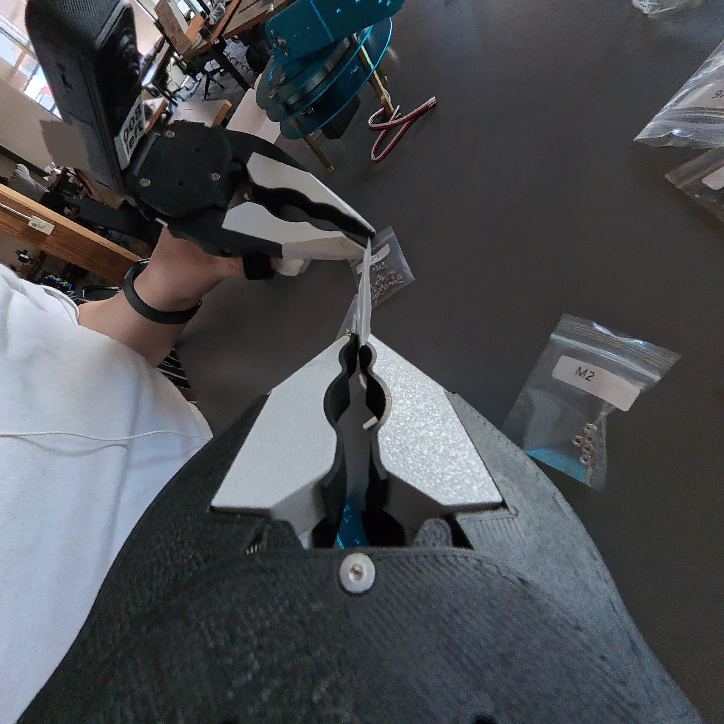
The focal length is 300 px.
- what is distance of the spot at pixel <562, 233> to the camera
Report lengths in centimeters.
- about 15.5 centimeters
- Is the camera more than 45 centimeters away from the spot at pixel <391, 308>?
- no
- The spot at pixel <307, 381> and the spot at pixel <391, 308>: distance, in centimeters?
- about 11.6 centimeters
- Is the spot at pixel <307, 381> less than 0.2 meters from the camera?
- yes
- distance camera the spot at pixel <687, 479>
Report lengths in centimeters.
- about 10.5 centimeters
